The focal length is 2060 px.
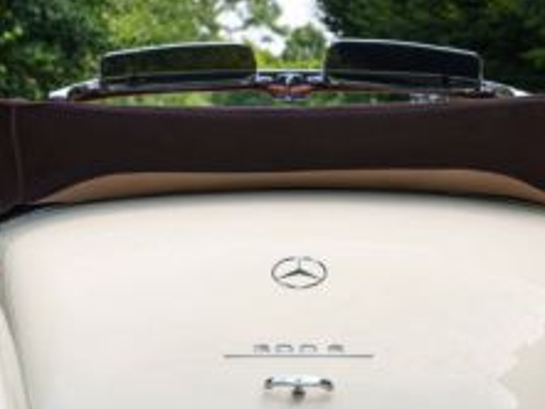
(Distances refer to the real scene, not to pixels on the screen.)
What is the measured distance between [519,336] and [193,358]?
0.82 meters

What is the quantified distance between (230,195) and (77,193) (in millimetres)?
435

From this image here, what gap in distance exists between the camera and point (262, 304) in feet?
17.0

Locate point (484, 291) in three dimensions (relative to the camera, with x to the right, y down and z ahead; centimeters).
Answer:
(54, 22, 522)

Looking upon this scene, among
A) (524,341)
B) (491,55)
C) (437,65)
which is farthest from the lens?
(491,55)

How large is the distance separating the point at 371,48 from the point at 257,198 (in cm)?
143

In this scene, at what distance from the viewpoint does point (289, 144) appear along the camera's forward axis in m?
5.69

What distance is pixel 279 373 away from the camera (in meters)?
5.02

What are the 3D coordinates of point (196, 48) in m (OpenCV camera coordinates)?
(-0.25, -0.52, 6.90)

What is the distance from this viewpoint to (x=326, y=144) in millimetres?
5690

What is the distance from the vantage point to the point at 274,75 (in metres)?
6.98

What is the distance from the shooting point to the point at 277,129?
5713 mm

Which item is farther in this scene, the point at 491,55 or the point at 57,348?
the point at 491,55

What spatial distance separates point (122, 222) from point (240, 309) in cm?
53

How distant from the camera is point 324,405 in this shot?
4969 mm

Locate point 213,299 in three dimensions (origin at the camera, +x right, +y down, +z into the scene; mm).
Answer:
(-150, 240, 5192)

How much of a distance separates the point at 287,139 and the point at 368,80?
134cm

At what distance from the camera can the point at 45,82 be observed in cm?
4004

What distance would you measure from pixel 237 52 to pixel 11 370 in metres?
2.00

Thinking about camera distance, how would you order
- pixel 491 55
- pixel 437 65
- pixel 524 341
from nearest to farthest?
pixel 524 341, pixel 437 65, pixel 491 55

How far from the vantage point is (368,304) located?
516cm

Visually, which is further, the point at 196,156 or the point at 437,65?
the point at 437,65
